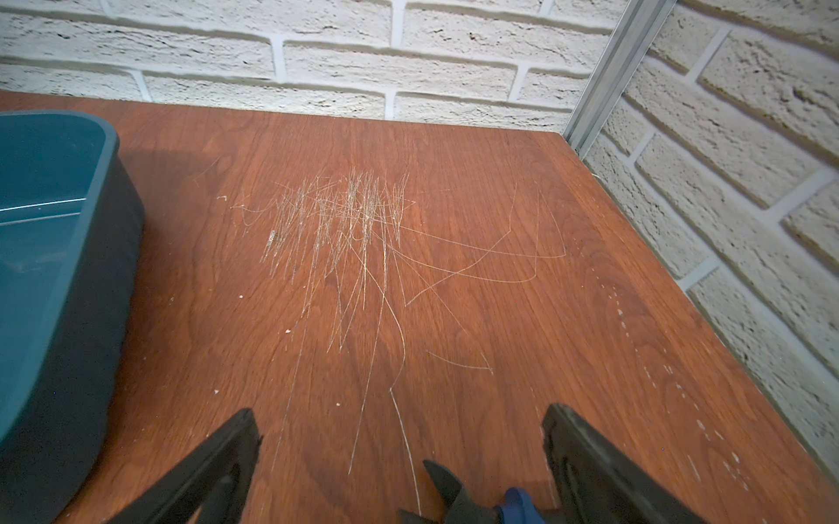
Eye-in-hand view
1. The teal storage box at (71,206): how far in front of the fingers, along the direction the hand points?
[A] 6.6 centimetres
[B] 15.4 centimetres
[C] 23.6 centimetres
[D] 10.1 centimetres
B
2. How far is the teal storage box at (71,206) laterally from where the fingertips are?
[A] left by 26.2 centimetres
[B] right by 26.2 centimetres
A
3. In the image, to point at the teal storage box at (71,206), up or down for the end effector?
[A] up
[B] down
A
